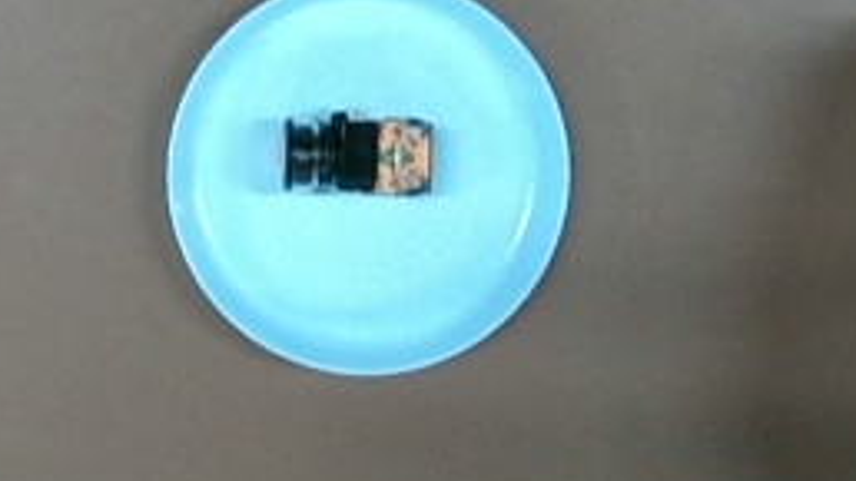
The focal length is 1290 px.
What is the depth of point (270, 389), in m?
0.619
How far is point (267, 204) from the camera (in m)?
0.608
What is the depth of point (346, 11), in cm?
60.0
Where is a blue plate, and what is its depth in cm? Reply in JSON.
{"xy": [356, 283], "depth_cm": 61.2}
